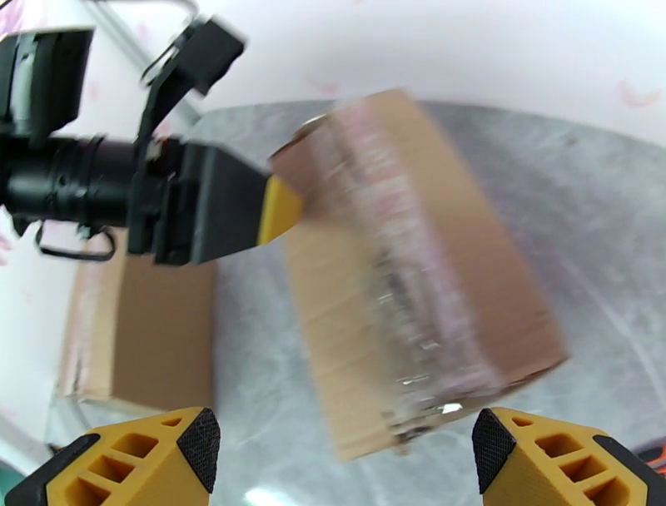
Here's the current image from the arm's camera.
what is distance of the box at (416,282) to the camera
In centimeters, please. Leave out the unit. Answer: 17.0
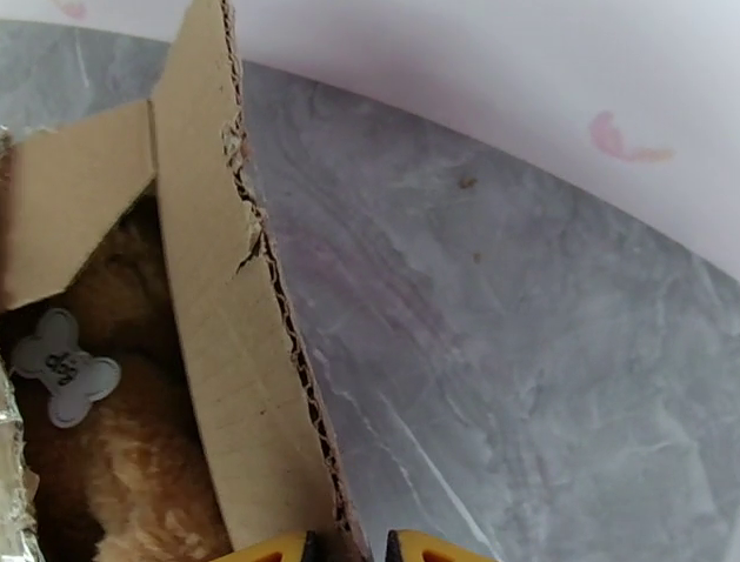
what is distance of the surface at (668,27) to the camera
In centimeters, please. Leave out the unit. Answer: 20.6
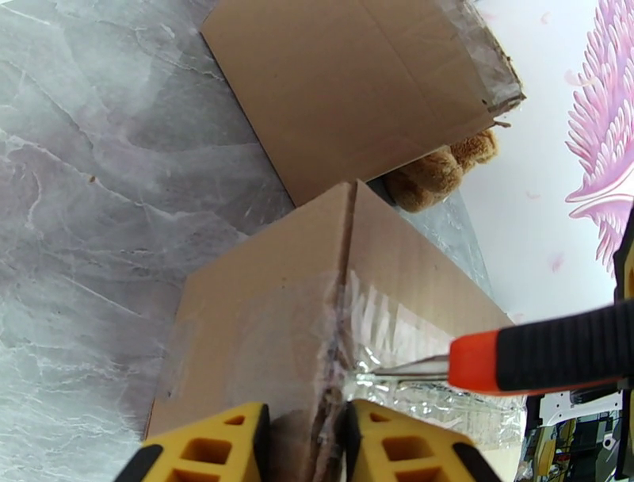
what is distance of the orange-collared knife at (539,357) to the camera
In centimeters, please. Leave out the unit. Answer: 4.5
